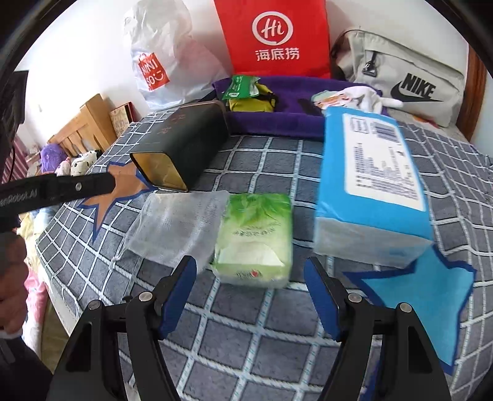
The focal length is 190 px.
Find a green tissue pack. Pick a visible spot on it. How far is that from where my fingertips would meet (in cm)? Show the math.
Where the fingertips would meet: pixel (252, 262), depth: about 12.9 cm
Green tissue pack: pixel (254, 245), depth: about 13.6 cm
Forward = object depth - fingertip depth = 13.6 - 12.9 = 0.7 cm
Right of the fingertips: about 0.2 cm
Down from the fingertips: about -1.1 cm
Distance = sqrt(forward^2 + right^2 + down^2) = sqrt(0.7^2 + 0.2^2 + (-1.1)^2) = 1.3 cm
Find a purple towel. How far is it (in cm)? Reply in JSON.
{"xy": [290, 121], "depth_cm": 22.4}
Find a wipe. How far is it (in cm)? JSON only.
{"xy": [372, 215], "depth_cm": 9.8}
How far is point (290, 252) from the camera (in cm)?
13.0
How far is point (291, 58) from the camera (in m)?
0.30
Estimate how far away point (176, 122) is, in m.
0.21
